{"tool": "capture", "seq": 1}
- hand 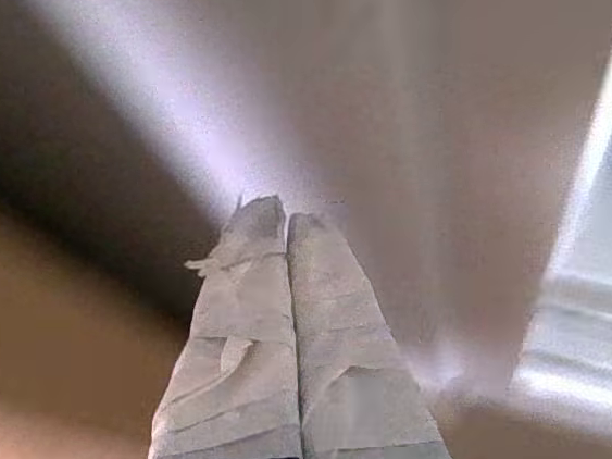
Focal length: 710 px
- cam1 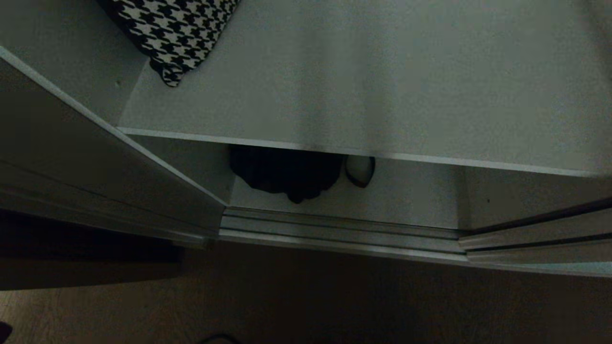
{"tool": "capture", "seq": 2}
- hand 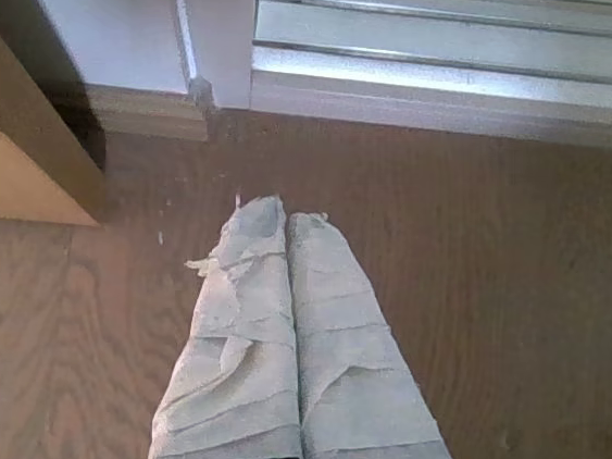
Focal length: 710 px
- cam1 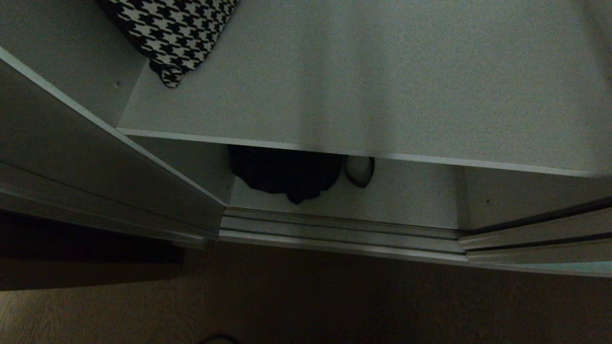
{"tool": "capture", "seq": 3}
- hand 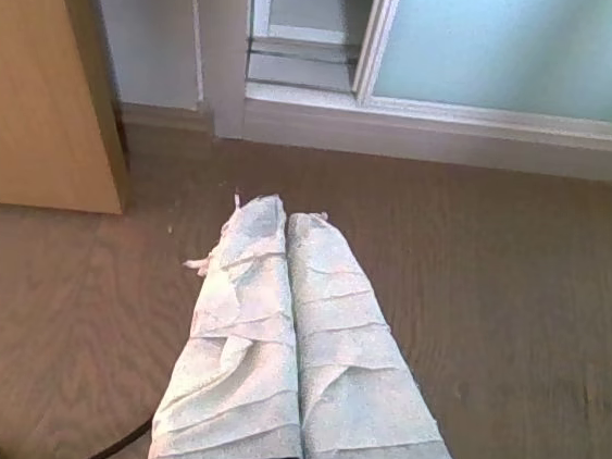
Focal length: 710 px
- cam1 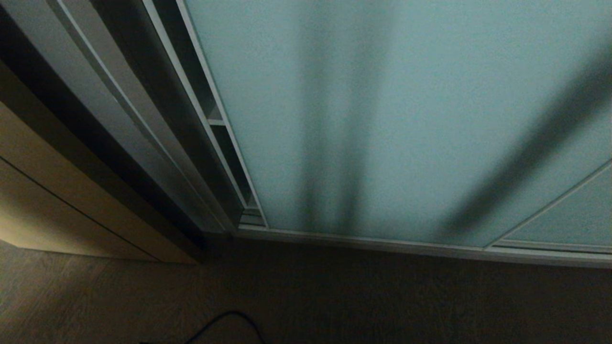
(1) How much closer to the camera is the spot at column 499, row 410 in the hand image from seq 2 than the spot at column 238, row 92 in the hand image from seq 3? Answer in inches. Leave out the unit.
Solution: 5.9
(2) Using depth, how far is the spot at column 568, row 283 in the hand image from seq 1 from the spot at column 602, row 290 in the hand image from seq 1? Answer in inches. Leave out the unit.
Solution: 1.0
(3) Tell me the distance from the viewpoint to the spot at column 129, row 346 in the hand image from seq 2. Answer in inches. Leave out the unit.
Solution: 24.6
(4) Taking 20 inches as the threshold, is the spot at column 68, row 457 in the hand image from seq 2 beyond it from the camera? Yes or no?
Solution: yes
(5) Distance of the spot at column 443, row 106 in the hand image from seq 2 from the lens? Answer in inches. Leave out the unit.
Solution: 25.8
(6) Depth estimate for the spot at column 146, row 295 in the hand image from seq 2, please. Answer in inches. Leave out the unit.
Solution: 25.0
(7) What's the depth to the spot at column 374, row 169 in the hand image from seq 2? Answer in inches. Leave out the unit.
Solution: 26.7
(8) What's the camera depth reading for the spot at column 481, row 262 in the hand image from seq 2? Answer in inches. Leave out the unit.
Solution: 26.4
